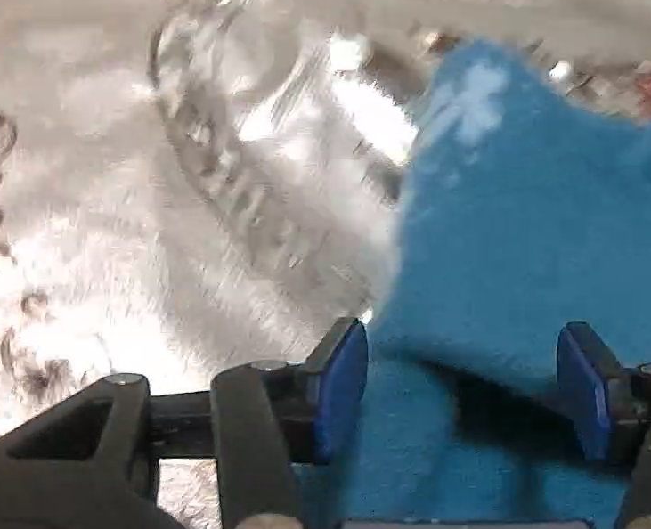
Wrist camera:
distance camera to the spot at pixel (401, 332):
18.8 centimeters.
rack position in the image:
Not found.
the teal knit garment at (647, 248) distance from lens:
23.0 centimeters.
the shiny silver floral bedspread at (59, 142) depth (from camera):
23.5 centimeters.
